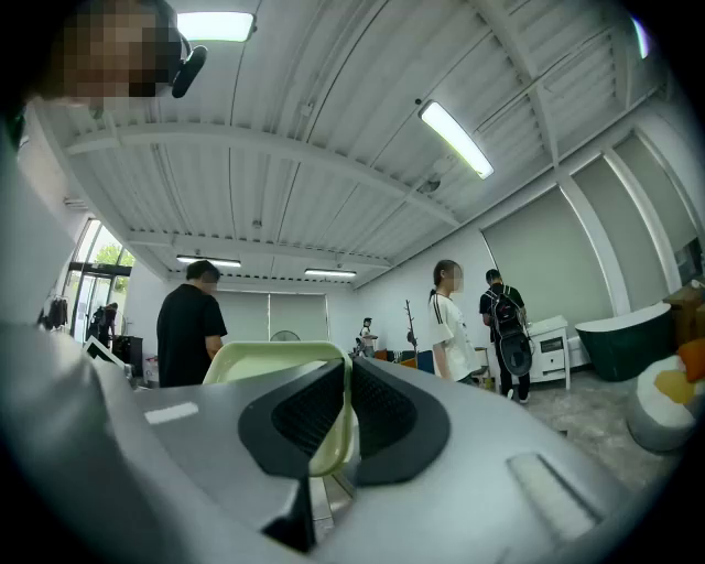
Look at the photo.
Measured from the camera, the spot at pixel (441, 161) is 1.35 m away.
Weighing the spot at pixel (379, 206) against the spot at pixel (407, 255) for camera distance, the nearer is the spot at pixel (379, 206).
The estimated distance from the spot at pixel (441, 161) to the spot at pixel (410, 281) is 2.71 m.
Measured from the camera, the spot at pixel (245, 262) is 3.34 m away.
Of the spot at pixel (410, 281) and the spot at pixel (320, 242), the one sitting further away is the spot at pixel (410, 281).
The camera sees the spot at pixel (282, 280) at a depth of 4.57 m.
The segment joining the spot at pixel (379, 206) and the spot at pixel (320, 242) has a length of 1.28 m.
As the crow flies, the spot at pixel (407, 255) to the spot at pixel (282, 280) is 3.37 m.
